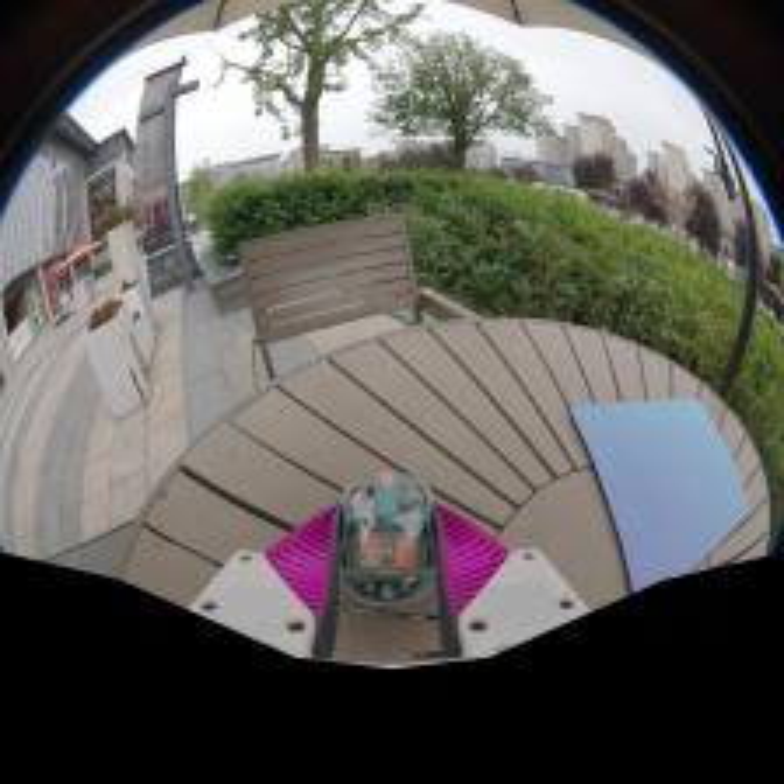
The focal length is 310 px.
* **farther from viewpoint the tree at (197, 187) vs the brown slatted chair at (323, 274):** tree
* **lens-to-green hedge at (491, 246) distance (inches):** 76
